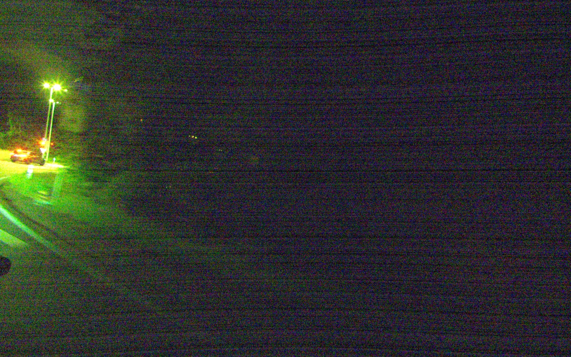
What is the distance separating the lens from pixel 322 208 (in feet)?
16.3

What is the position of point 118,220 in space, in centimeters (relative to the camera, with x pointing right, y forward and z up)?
(-385, 670, -75)

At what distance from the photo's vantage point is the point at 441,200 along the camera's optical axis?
449cm

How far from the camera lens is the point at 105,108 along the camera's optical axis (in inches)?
553

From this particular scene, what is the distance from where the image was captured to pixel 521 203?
4.80m

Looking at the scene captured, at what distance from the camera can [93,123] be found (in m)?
12.5

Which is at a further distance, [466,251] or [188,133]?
[188,133]

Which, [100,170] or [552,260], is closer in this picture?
[552,260]

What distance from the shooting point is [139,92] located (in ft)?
33.1

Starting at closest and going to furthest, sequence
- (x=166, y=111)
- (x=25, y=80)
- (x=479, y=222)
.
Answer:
1. (x=479, y=222)
2. (x=166, y=111)
3. (x=25, y=80)

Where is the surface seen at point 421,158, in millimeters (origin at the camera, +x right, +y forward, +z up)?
(2569, 5585, 517)

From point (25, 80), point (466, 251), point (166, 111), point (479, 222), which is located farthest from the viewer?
point (25, 80)

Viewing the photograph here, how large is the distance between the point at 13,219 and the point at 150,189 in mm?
3108

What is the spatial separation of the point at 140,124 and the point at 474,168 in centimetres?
985

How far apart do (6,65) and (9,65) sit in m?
0.71

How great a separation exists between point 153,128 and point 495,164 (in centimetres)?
1015

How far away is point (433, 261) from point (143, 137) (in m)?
10.6

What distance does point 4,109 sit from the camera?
3053 inches

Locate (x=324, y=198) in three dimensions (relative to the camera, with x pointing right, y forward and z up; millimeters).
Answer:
(741, 5858, -231)

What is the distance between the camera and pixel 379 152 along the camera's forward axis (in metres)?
5.80

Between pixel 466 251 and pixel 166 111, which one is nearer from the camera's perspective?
pixel 466 251

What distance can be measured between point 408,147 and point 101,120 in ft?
46.3

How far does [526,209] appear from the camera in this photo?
4.48 meters
